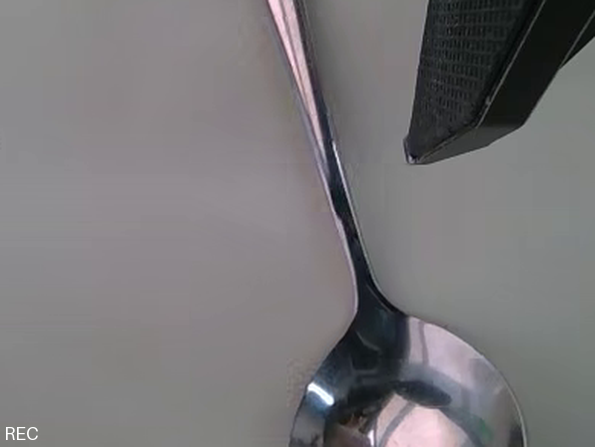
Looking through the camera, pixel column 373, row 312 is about 13.8 centimeters away.
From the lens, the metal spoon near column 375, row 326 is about 13.7 centimeters away.
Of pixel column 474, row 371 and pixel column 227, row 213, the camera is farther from pixel column 227, row 213.
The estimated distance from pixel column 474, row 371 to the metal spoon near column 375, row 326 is 2.3 centimeters.
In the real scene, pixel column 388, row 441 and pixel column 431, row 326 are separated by 2.6 centimeters, point to point.
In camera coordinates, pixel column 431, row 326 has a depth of 13.2 centimeters.
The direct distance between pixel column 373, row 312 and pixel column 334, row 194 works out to 3.0 centimeters.
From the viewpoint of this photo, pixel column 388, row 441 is 12.9 centimeters away.
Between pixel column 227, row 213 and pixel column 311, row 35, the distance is 5.2 centimeters.
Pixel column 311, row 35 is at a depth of 15.7 centimeters.
